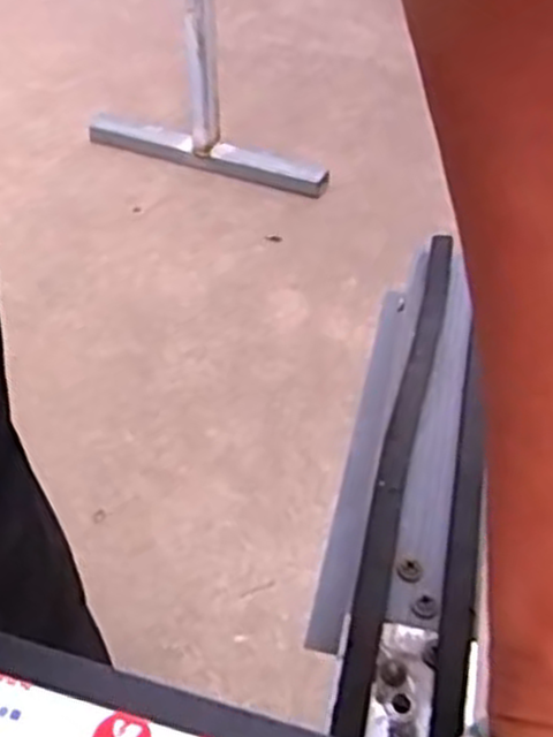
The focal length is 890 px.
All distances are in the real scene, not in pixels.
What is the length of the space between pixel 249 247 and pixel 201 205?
0.513ft

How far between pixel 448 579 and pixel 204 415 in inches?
39.24

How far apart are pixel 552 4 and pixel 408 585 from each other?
0.223 m

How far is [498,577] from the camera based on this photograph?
16.5 centimetres

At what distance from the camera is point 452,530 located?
31.7 cm

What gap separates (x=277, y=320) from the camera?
1.411m

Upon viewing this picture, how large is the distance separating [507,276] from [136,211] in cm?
148.6

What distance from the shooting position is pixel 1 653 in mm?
221

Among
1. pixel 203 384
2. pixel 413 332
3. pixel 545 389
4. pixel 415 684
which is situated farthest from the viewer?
pixel 203 384

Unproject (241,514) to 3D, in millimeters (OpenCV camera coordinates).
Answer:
(-44, 184, 1169)

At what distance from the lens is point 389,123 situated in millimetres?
1730

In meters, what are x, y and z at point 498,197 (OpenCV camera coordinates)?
(0.037, -0.029, 0.145)

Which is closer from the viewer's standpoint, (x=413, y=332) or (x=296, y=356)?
(x=413, y=332)

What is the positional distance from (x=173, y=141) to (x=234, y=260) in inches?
12.94

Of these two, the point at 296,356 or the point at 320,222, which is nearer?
the point at 296,356

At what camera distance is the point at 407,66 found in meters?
1.911

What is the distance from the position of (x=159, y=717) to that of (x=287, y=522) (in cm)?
97.1

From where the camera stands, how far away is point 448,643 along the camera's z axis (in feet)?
0.957

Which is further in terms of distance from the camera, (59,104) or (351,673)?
(59,104)

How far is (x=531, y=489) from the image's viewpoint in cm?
15.1

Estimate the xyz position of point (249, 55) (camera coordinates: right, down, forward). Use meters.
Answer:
(-0.058, -0.669, 1.841)

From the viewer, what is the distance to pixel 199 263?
1476mm

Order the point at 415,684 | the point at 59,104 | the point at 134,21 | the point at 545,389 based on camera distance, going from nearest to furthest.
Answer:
the point at 545,389, the point at 415,684, the point at 59,104, the point at 134,21
